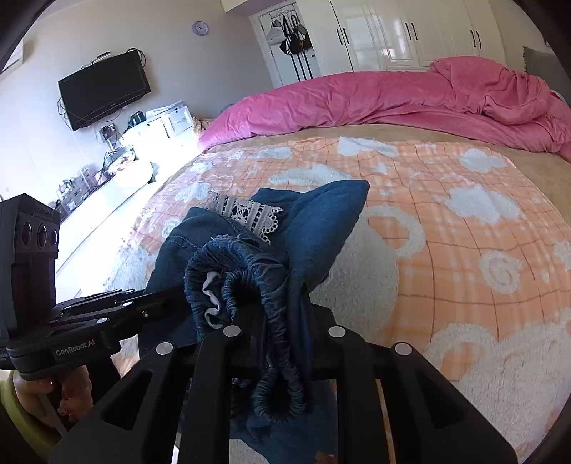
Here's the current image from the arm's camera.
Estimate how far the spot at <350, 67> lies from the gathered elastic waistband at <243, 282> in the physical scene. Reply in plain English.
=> Going straight from the gathered elastic waistband at <243, 282> to the spot at <350, 67> covers 2.732 m.
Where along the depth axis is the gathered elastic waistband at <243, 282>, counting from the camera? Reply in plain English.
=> The gathered elastic waistband at <243, 282> is at a depth of 0.114 m.
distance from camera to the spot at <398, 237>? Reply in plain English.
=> The estimated depth of the spot at <398, 237> from the camera is 0.244 m.
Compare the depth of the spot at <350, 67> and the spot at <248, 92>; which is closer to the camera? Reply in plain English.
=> Comparing the spot at <350, 67> with the spot at <248, 92>, the nearer to the camera is the spot at <350, 67>.
